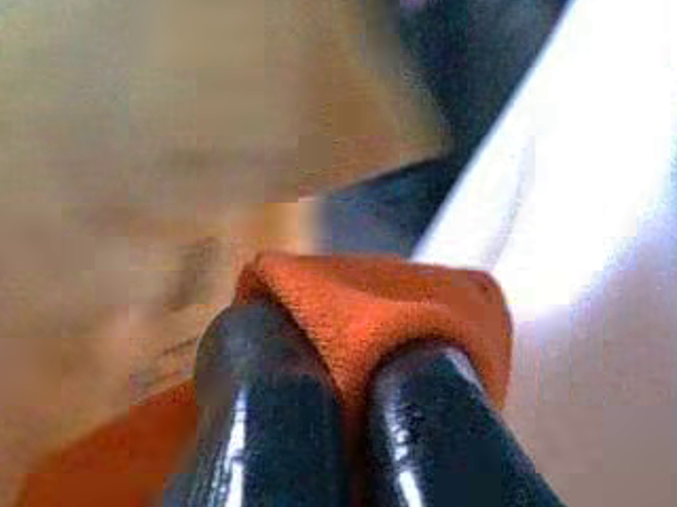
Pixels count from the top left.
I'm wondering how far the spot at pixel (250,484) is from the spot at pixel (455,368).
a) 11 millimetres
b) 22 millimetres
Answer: b) 22 millimetres
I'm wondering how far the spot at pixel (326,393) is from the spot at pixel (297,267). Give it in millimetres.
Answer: 21 millimetres
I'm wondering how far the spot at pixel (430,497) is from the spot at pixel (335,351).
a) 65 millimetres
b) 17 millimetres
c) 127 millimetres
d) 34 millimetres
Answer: b) 17 millimetres
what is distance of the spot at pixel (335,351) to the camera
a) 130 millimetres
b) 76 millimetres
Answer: b) 76 millimetres
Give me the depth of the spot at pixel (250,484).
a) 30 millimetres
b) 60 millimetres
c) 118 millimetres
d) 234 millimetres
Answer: b) 60 millimetres
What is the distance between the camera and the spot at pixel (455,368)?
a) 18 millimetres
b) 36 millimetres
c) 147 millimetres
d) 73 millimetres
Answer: d) 73 millimetres
